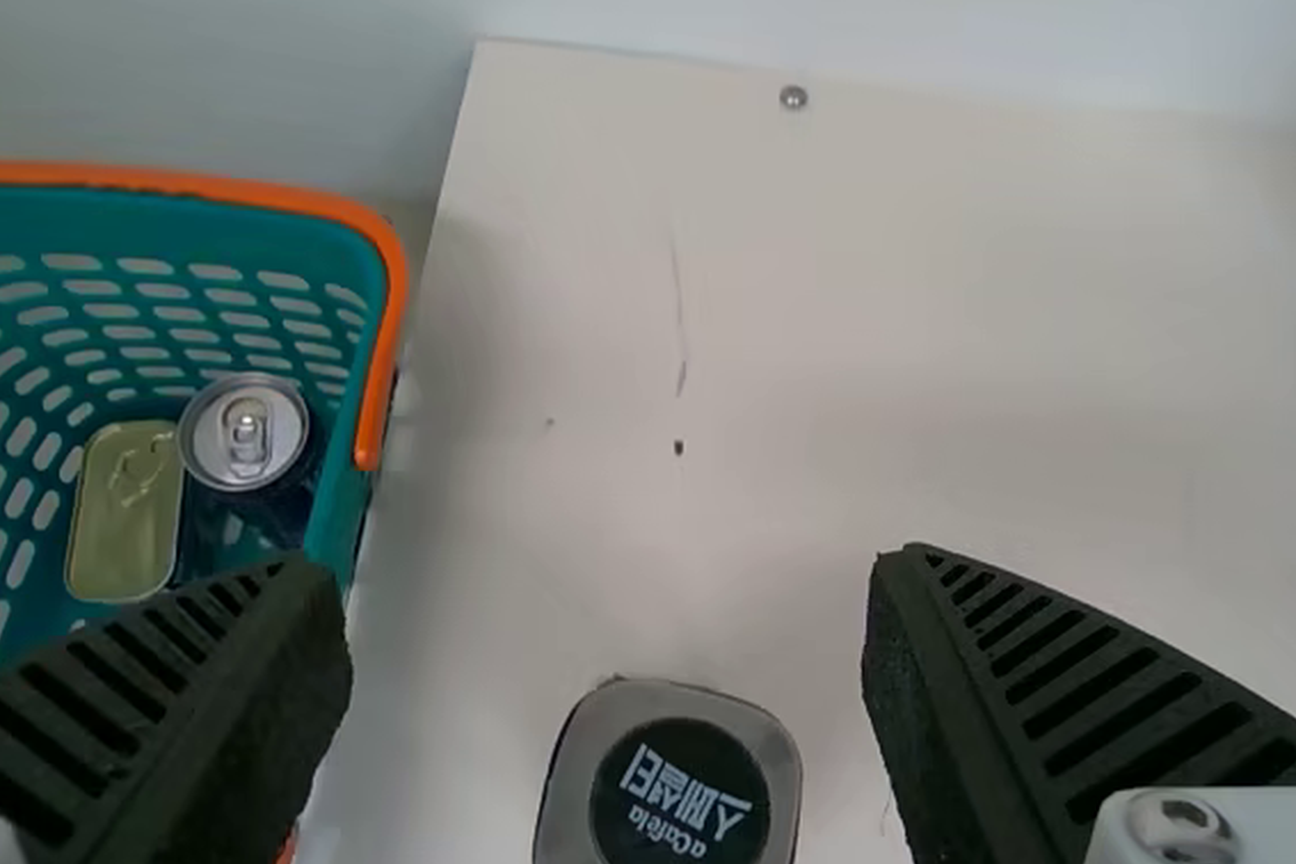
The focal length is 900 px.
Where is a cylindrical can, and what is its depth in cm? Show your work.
Position in the image: (245, 433)
Edges: (246, 373), (246, 522)
Apparent span = 522 - 373 = 149 px
Real span ≈ 6.5 cm
Distance = focal length * real span / apparent span = 900 * 6.5 / 149 = 39.3 cm
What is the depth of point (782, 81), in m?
0.477
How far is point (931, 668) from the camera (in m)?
0.096
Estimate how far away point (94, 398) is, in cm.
50.5
